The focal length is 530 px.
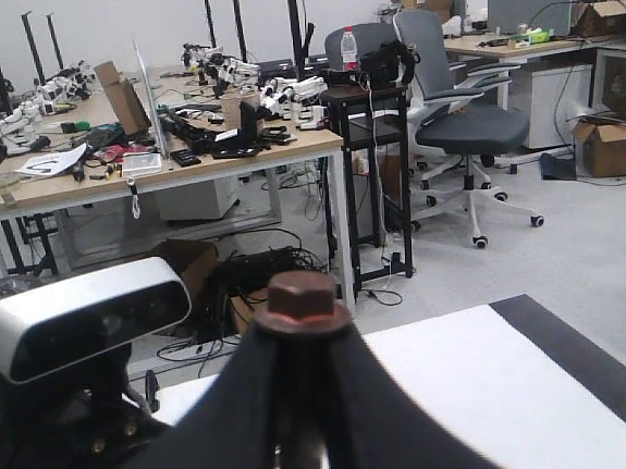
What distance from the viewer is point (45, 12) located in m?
3.607

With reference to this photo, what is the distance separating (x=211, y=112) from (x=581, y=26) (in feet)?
7.881

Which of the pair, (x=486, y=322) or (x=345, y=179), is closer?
(x=486, y=322)

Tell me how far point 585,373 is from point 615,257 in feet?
6.166

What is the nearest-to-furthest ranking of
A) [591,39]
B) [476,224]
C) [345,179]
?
[345,179]
[476,224]
[591,39]

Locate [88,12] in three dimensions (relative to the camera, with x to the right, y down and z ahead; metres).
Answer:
(-1.574, -1.559, 3.672)

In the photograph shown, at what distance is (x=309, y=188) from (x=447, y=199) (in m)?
0.968

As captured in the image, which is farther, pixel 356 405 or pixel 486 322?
pixel 486 322

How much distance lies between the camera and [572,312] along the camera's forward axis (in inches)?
78.74

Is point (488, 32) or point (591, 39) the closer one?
point (591, 39)

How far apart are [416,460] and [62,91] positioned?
306.8 cm

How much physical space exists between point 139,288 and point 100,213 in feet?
11.402

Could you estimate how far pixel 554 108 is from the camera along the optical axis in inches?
134.33

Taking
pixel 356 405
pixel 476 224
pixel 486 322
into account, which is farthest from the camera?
pixel 476 224

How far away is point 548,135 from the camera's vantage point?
3.488 metres

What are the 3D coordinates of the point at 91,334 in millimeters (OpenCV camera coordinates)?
(-83, 37, 201)

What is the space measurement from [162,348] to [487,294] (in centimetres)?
129.4

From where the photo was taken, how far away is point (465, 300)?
214.7cm

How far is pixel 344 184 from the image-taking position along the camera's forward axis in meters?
1.950

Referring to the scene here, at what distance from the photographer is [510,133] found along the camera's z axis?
245.0 centimetres

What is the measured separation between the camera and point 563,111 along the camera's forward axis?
134.97 inches

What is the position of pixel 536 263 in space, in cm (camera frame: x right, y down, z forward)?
(95.7, 12.4, 233.9)

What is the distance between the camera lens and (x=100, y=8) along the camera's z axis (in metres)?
3.682
